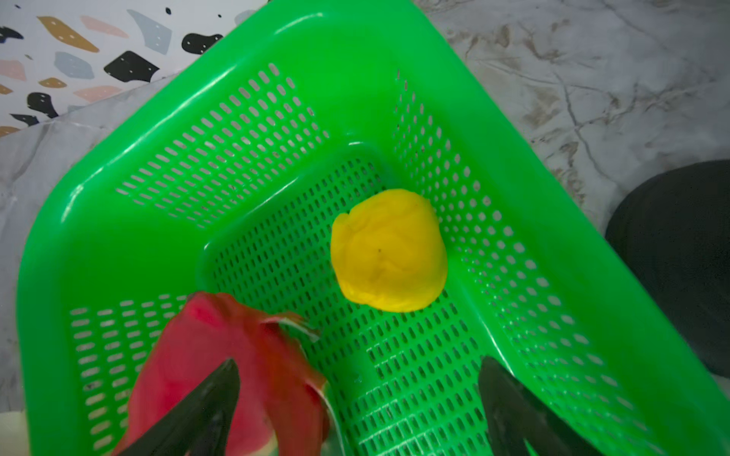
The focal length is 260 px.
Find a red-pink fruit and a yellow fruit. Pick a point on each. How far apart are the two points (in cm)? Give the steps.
Red-pink fruit: at (205, 334), depth ≈ 12.8 cm
Yellow fruit: at (389, 250), depth ≈ 13.7 cm
Difference in the image plane ≈ 10.1 cm
Depth difference = 13.7 - 12.8 = 0.9 cm
Distance = √(difference in the image plane² + depth difference²) = √(10.1² + 0.9²) = 10.1 cm
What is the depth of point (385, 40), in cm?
11.5
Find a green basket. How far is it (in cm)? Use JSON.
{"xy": [119, 220], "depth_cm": 17.6}
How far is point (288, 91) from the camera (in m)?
0.161
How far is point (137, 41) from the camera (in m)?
0.272
